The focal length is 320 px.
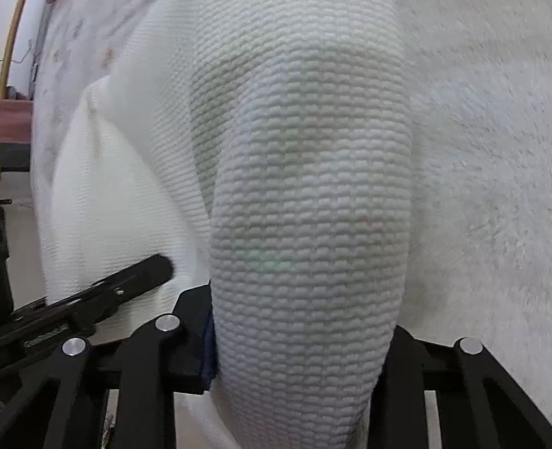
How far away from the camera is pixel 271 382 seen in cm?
7.3

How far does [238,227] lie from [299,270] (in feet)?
0.060

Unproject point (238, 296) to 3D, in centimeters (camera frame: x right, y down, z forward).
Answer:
(-0.9, 1.8, 7.6)

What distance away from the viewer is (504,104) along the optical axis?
116 millimetres

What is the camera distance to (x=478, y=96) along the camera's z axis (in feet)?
0.409

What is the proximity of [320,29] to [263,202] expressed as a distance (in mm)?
44

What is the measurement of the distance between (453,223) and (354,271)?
0.357ft

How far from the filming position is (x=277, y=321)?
0.231ft

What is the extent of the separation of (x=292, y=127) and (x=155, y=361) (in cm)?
6.5

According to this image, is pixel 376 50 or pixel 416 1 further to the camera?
pixel 416 1

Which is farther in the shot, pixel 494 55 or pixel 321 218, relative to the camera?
pixel 494 55

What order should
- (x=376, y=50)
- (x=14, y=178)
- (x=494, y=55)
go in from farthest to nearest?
(x=14, y=178), (x=494, y=55), (x=376, y=50)

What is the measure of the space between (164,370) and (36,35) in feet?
7.039

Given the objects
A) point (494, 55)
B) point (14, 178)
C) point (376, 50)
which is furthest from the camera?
point (14, 178)

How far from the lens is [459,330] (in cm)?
14.8

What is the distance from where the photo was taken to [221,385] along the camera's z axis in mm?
85

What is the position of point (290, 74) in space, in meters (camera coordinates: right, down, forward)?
(0.003, -0.034, 0.066)

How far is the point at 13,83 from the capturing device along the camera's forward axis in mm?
1129

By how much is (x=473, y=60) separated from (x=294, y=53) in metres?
0.123

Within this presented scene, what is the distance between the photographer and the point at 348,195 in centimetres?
6.5

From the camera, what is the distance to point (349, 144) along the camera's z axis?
0.066 meters

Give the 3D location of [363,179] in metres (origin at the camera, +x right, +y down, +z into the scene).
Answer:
(0.019, -0.010, 0.065)

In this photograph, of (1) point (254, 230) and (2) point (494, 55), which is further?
(2) point (494, 55)
